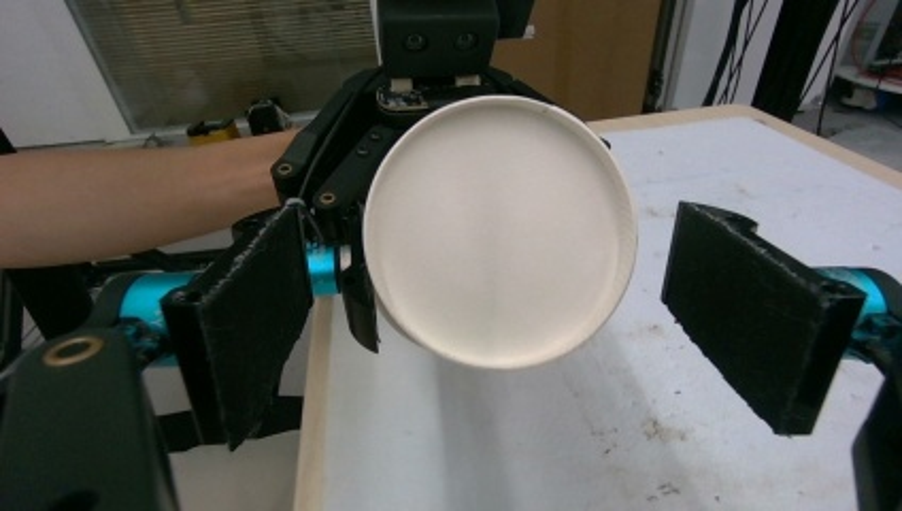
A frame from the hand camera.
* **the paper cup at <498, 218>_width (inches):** 2.4
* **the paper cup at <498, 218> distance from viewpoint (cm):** 10.2
